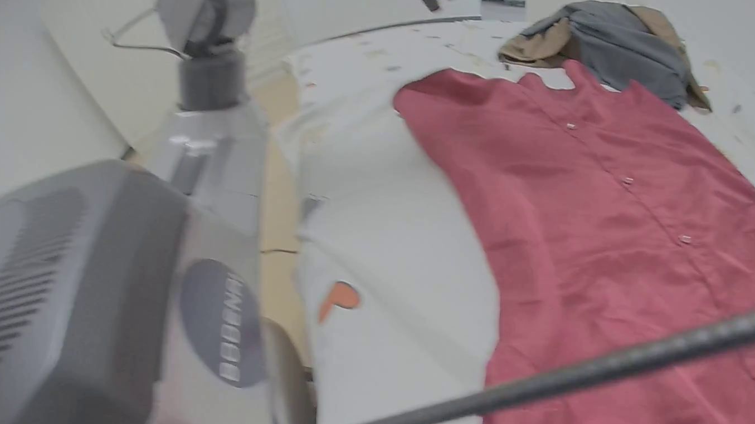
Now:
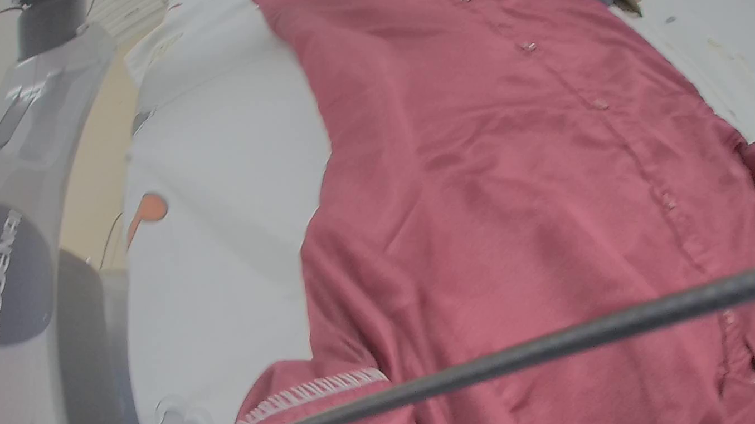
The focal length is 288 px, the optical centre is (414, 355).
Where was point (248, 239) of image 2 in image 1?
[436, 343]
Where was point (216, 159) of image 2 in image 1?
[401, 269]
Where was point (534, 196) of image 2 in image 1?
[636, 332]
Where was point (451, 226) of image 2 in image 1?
[582, 355]
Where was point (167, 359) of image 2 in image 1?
[362, 419]
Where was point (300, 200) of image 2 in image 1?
[474, 319]
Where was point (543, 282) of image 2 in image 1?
[640, 399]
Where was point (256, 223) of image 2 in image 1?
[442, 331]
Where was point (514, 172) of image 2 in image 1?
[622, 311]
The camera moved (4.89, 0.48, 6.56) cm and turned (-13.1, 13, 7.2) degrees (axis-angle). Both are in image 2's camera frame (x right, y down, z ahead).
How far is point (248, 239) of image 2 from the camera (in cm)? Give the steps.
In image 1: (436, 343)
Lens distortion: too large to triangulate
Depth ≈ 12.4 cm
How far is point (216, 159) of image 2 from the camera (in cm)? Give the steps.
In image 1: (401, 269)
Lens distortion: too large to triangulate
Depth ≈ 13.2 cm
